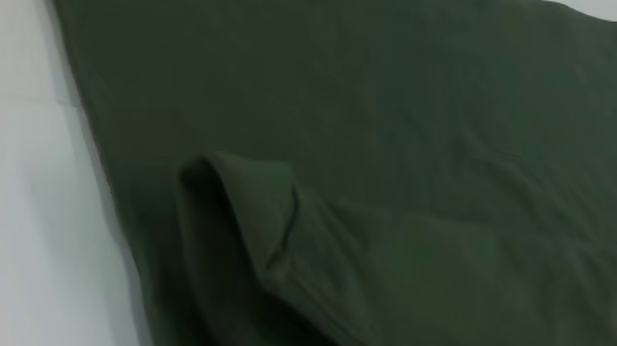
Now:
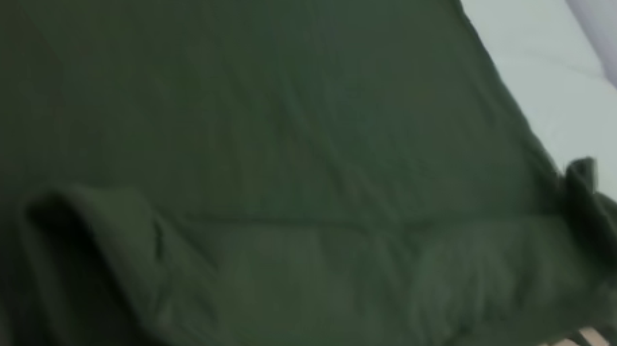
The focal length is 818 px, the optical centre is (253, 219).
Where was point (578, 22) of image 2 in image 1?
out of view
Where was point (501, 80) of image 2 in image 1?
out of view
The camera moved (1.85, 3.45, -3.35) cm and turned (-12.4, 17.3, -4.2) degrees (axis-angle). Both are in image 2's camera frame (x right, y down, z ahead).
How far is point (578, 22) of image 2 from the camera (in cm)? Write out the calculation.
Same point in image 1: out of view, so can't triangulate
Estimated depth ≈ 89.4 cm
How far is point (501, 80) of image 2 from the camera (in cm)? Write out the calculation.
Same point in image 1: out of view, so can't triangulate
Estimated depth ≈ 63.5 cm
